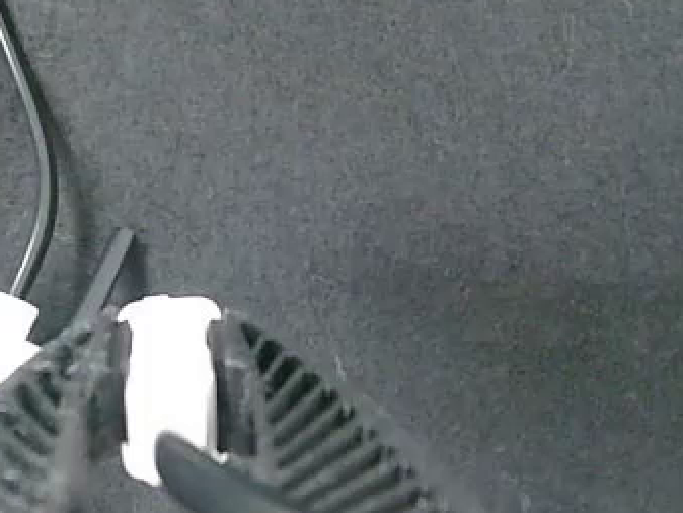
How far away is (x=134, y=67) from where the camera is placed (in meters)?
0.21

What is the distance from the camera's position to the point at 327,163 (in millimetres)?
208

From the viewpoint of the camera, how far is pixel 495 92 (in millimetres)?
214

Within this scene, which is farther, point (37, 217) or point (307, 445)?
point (37, 217)

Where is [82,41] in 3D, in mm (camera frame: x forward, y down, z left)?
(209, -50, 60)

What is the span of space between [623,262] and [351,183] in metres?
0.06

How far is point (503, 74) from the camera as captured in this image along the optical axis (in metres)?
0.21

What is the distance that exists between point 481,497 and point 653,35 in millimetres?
111

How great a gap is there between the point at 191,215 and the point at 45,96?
45 millimetres

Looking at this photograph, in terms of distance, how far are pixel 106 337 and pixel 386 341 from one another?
9.1 centimetres

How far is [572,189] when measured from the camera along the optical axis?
21.2 cm

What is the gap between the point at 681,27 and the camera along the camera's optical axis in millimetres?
220

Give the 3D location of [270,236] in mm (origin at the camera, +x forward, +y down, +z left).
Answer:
(204, -4, 16)

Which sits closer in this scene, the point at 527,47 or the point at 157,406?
the point at 157,406

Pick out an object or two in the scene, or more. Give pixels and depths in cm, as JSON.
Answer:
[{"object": "white plug", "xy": [167, 380], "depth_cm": 12.0}]

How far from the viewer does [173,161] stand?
0.674ft

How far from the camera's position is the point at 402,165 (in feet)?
0.69
